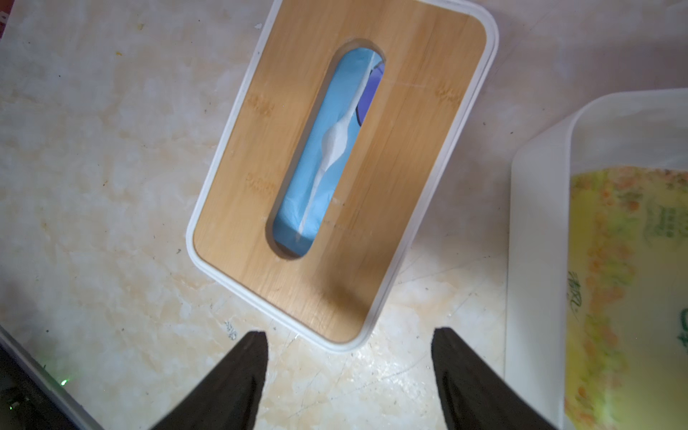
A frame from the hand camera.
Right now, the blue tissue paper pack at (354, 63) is 5.3 inches from the gripper tips.
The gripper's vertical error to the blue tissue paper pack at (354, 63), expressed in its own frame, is 3.8 inches up.
